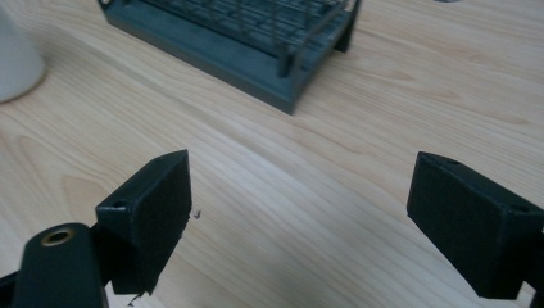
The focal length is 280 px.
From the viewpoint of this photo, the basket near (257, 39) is 22.2 cm away.
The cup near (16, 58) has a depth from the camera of 21.1 cm.
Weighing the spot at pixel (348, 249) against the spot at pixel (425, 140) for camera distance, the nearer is the spot at pixel (348, 249).
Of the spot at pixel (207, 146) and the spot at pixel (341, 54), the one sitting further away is the spot at pixel (341, 54).
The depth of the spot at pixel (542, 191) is 16.9 cm.
